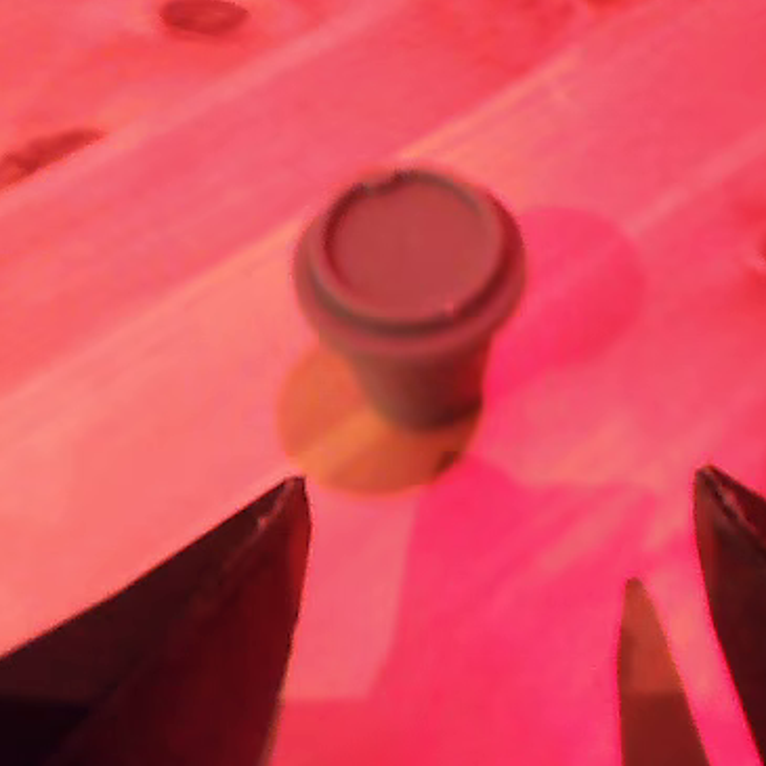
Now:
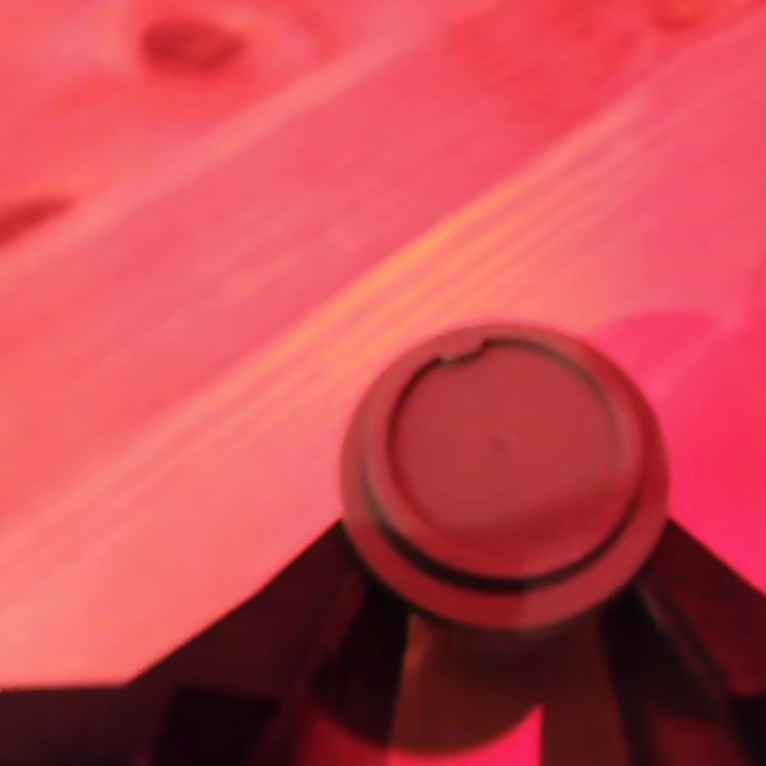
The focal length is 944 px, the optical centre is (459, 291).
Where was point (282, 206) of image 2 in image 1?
[276, 137]
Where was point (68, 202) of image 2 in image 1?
[99, 133]
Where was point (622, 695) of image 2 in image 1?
on the gripper
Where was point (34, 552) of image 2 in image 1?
[74, 389]
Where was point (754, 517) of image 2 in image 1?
[650, 362]
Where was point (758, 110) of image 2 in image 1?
[671, 64]
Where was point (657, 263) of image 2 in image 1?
[583, 179]
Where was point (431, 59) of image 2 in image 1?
[402, 25]
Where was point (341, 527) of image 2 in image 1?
on the gripper
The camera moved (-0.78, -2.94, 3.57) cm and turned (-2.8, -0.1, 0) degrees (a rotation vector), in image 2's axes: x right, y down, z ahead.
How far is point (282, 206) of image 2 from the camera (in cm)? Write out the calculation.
In image 1: (276, 137)
Lens distortion: small
Corrected for the turn = (276, 137) rotated by (2.8, 0.1, 0) degrees = (276, 89)
Disparity in y = 89 - 206 = -117 px
Pixels from centre = 89 - 291 = -202 px
Depth = (focal length * move down - pixels from centre * move ahead) / disparity = (944 * (-2.94) - (-202) * 3.57) / (-117) = (-2775.36 - (-721.14)) / (-117) = -2054.22 / (-117) = 17.6 cm
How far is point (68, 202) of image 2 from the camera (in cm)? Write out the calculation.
In image 1: (99, 133)
Lens distortion: small
Corrected for the turn = (99, 133) rotated by (2.8, 0.1, 0) degrees = (97, 85)
Disparity in y = 85 - 202 = -117 px
Pixels from centre = 85 - 291 = -206 px
Depth = (focal length * move down - pixels from centre * move ahead) / disparity = (944 * (-2.94) - (-206) * 3.57) / (-117) = (-2775.36 - (-735.42)) / (-117) = -2039.94 / (-117) = 17.4 cm
